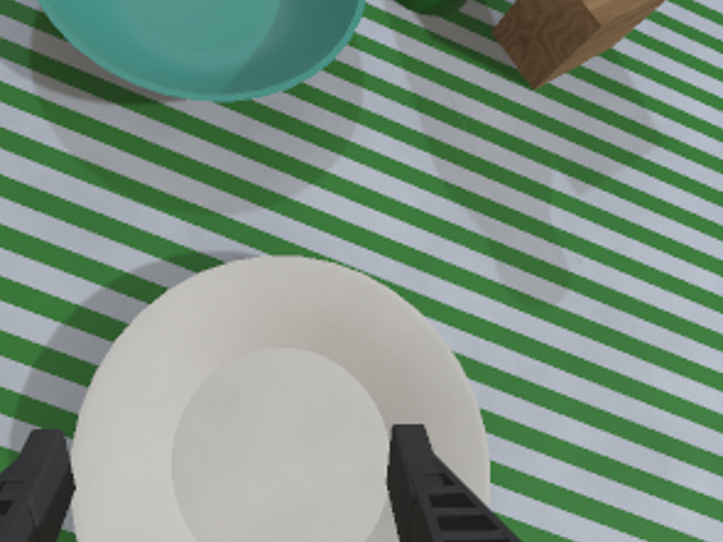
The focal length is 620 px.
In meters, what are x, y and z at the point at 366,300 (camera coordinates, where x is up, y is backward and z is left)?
(-0.011, -0.239, -0.001)

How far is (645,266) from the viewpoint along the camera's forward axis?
307 mm

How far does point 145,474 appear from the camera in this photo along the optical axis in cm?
20.2

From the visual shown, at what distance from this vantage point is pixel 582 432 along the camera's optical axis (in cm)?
27.1

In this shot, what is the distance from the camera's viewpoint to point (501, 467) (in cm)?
25.5

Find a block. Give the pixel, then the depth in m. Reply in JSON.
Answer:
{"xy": [586, 1], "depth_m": 0.274}

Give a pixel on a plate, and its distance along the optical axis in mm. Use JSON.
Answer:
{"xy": [265, 477], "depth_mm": 220}

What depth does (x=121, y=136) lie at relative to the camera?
0.793ft

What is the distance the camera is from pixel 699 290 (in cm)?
31.3

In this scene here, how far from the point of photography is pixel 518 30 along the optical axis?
0.30 m

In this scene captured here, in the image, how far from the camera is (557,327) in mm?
282

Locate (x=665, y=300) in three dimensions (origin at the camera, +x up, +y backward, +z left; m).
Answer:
(-0.014, -0.305, -0.137)
